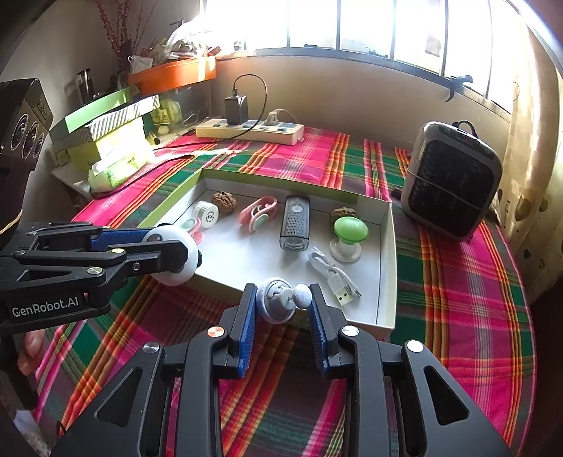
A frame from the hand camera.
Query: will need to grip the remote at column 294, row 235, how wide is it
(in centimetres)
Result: 2.6 cm
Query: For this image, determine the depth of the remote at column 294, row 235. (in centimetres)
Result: 19.5 cm
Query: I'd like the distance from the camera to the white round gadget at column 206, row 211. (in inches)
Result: 8.6 in
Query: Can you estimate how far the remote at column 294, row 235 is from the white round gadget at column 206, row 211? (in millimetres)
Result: 96 mm
